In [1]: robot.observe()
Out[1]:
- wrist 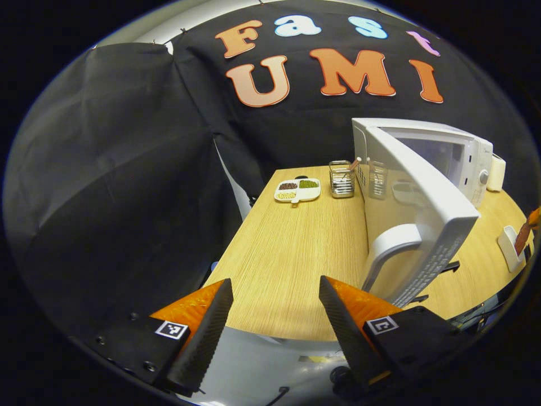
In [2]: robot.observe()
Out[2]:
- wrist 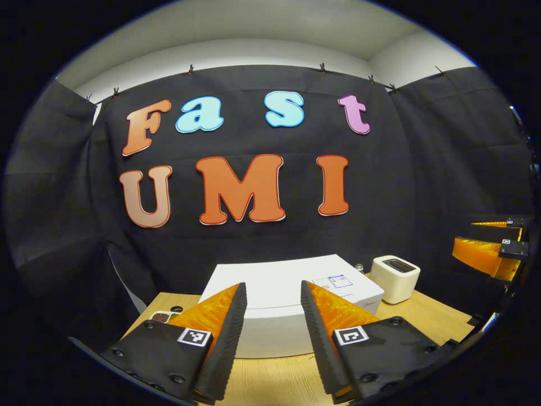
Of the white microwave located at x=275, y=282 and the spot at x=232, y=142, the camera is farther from the spot at x=232, y=142.
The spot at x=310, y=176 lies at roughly 29.1 in from the camera.
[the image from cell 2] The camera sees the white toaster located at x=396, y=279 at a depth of 17.8 in.
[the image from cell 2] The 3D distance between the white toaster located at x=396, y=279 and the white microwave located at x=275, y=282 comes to 16.8 in.
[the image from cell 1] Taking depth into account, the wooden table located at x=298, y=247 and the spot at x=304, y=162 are 25.6 in apart.
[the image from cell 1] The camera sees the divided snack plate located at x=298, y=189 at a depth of 25.0 in.
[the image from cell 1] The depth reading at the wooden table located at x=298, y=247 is 15.9 in.
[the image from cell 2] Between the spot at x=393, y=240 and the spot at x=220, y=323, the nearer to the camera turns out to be the spot at x=220, y=323.
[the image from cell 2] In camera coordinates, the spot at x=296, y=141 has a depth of 29.0 in.
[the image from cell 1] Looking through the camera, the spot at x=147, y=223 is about 22.5 in away.
